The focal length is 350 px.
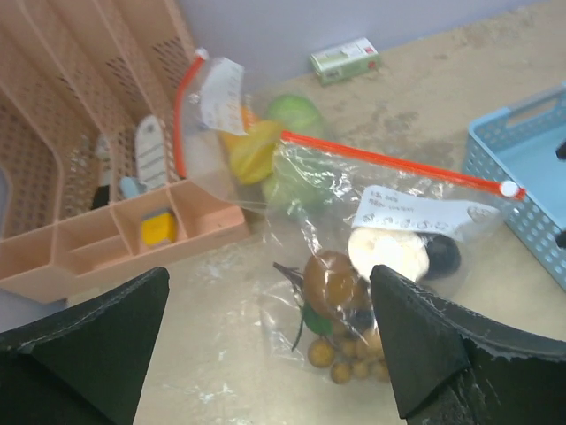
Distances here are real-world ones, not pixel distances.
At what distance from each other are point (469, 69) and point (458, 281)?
41.5 cm

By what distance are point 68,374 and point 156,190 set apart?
0.404m

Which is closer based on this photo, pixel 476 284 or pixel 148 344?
pixel 148 344

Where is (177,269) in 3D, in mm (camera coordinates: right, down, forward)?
(-158, 77, 493)

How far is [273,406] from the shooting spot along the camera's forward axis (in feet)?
1.259

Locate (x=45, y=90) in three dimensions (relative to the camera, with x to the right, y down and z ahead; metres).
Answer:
(-0.384, -0.198, 0.539)

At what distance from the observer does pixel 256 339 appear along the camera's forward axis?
0.425m

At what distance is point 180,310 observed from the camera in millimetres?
461

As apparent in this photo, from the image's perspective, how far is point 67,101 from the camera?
585mm

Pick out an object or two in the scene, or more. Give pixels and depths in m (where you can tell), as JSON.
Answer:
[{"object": "beige round slice", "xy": [384, 252], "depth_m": 0.334}, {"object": "green leaf", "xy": [315, 319]}]

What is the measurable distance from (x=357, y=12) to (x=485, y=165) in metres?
0.363

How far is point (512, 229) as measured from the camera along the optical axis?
43.4 centimetres

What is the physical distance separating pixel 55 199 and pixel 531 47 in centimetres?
87.6

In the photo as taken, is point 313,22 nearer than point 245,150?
No

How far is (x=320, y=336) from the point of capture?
0.361 metres

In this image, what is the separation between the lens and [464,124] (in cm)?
53.8

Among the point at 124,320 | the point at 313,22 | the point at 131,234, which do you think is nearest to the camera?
the point at 124,320

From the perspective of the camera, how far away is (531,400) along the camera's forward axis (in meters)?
0.055
